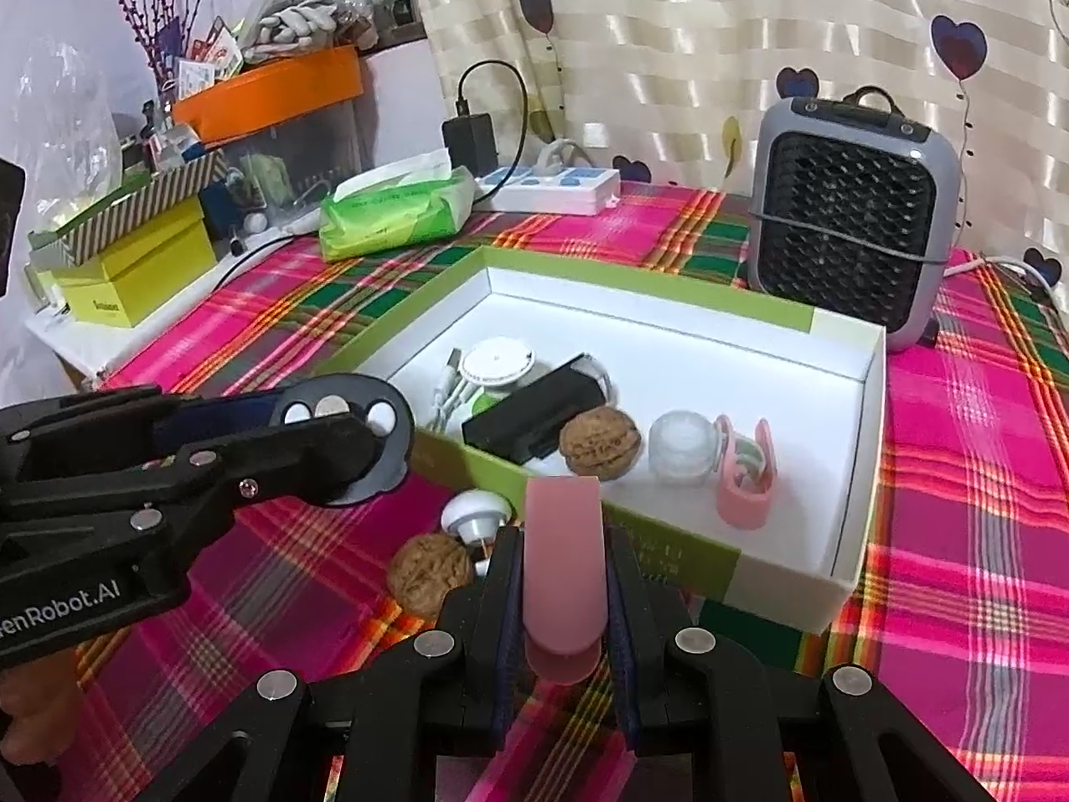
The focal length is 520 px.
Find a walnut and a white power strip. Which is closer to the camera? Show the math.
Walnut: pixel (601, 442), depth ≈ 19.2 cm
White power strip: pixel (553, 191), depth ≈ 43.7 cm
Depths: 19.2 < 43.7
Closer: walnut
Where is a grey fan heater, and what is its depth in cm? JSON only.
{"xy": [852, 227], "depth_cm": 22.5}
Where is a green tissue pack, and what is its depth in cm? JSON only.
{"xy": [392, 209], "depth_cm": 41.0}
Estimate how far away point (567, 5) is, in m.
0.395
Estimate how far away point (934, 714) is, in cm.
11.4
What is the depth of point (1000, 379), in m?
0.230
